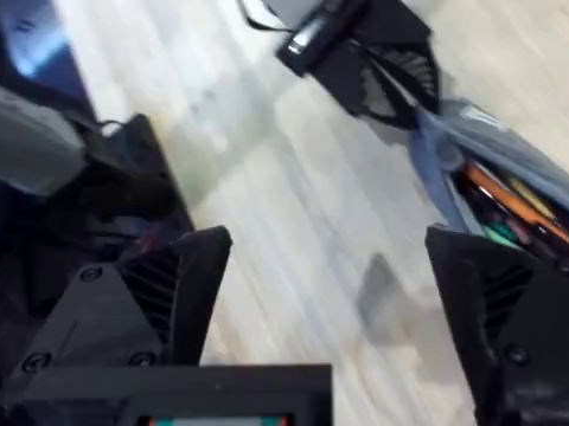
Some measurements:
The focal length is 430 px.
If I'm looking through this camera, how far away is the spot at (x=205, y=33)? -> Around 0.54 meters
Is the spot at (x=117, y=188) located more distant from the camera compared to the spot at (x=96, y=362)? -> Yes
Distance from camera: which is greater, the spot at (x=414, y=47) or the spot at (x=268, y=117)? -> The spot at (x=268, y=117)
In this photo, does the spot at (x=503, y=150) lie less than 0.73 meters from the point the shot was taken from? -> Yes
